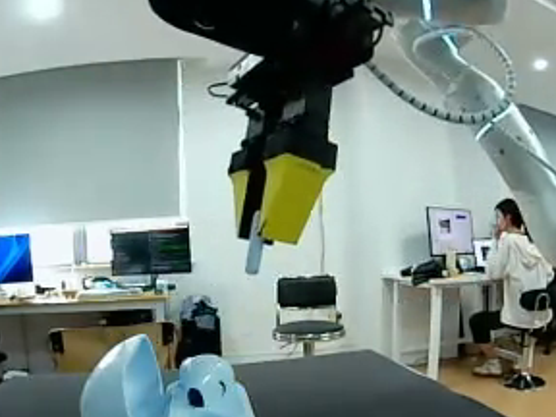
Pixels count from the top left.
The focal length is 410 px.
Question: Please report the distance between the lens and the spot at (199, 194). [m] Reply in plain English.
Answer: The depth is 2.80 metres.

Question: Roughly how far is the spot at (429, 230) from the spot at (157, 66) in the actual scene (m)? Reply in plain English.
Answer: approx 2.31 metres

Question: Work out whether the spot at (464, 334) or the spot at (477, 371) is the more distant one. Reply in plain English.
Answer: The spot at (464, 334).

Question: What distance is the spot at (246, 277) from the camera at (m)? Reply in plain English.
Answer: About 2.78 metres.

